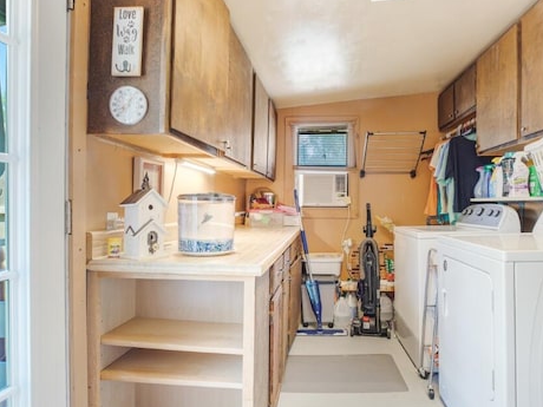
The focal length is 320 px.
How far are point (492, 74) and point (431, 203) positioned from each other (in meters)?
1.32

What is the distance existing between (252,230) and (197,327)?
1.45 metres

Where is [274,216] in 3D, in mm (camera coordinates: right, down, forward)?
(38, 128, 3262)

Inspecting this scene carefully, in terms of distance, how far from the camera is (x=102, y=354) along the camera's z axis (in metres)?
1.29

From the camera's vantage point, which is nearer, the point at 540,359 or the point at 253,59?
the point at 540,359

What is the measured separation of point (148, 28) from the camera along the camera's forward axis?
1.17 m

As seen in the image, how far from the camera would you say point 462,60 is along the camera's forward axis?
2.55m

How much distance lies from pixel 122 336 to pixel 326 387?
1401mm

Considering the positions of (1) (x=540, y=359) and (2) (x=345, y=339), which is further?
(2) (x=345, y=339)

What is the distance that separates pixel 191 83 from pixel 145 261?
29.0 inches

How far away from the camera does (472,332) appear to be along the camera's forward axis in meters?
1.43

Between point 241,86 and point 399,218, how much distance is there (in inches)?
90.2

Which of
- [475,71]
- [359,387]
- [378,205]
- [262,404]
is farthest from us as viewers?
[378,205]

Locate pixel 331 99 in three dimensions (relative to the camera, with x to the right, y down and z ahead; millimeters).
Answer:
(655, -1132, 3465)

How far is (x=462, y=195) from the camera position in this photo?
2599 millimetres

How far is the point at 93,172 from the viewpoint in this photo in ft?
4.19

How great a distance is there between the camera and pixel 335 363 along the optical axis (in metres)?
2.40

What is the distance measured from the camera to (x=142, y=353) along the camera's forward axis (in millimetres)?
1447

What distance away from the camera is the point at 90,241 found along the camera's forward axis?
1.25 m

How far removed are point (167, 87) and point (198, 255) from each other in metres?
0.67

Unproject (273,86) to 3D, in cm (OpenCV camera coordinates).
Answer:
(2, -108, 296)

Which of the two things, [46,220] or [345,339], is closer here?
[46,220]

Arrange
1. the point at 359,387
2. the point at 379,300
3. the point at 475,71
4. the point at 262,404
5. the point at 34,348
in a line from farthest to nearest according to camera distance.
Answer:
the point at 379,300 → the point at 475,71 → the point at 359,387 → the point at 262,404 → the point at 34,348
